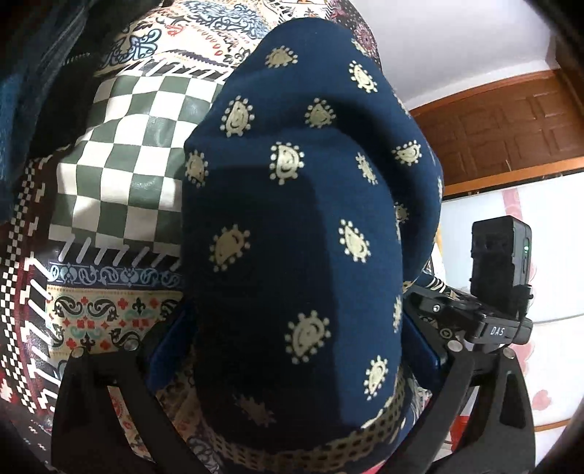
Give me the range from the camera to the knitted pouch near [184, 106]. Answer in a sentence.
I don't see the knitted pouch anywhere in the frame.
Can you see a patchwork bedspread? (yes/no)
Yes
Depth of pixel [455, 127] from the viewer? Tell me briefly.
It's roughly 1.303 meters from the lens.
Does the gap between the lens and pixel [206, 101] exceed 0.2 meters? (yes/no)
No
